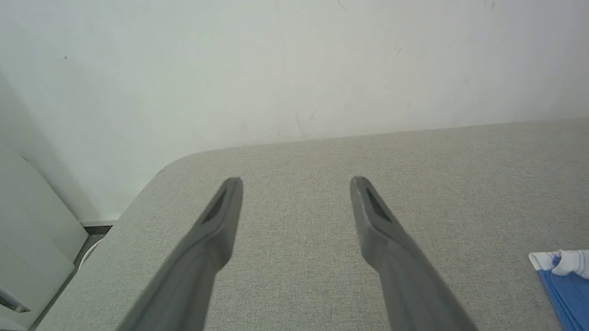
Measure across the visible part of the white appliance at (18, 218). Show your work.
True span ≈ 44.3 cm
Edge pixels: (18, 155), (18, 329)
Span in the image = 329 - 155 = 174 px
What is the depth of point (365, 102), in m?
0.65
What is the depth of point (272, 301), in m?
0.26
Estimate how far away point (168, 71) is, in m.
0.63
